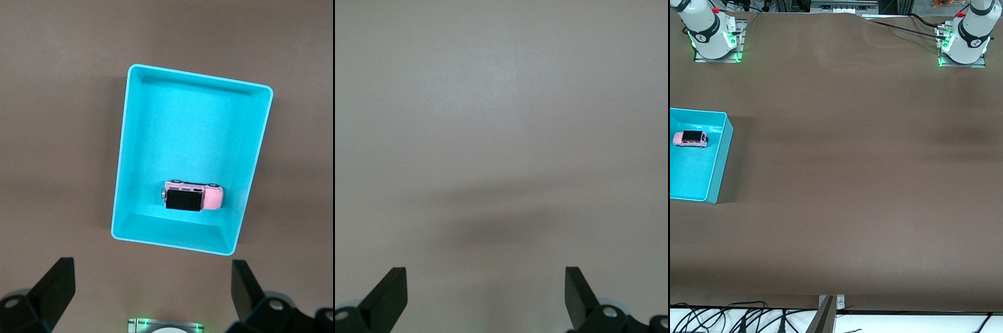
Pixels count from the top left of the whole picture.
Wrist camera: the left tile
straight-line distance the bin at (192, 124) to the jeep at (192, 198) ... 14.4 cm.
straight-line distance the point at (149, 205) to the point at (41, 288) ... 46.3 cm.
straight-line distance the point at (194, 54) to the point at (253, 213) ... 34.6 cm.
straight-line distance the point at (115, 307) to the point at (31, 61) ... 57.6 cm.
